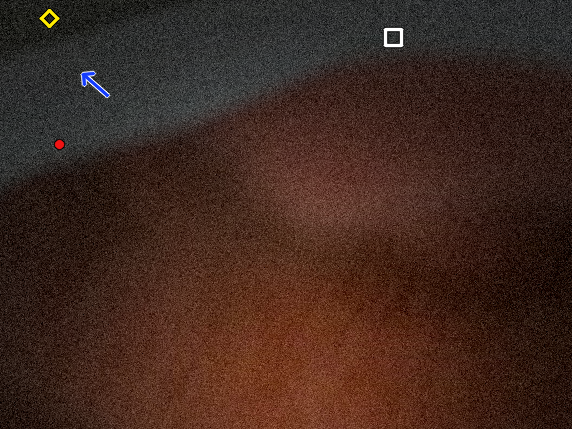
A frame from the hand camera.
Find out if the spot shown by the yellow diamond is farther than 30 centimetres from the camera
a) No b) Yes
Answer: b
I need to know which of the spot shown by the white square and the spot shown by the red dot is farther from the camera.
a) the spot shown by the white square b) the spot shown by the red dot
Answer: a
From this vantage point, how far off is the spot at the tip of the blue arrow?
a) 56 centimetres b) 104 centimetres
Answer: a
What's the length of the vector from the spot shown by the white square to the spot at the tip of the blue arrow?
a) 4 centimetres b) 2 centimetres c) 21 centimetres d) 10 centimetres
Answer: c
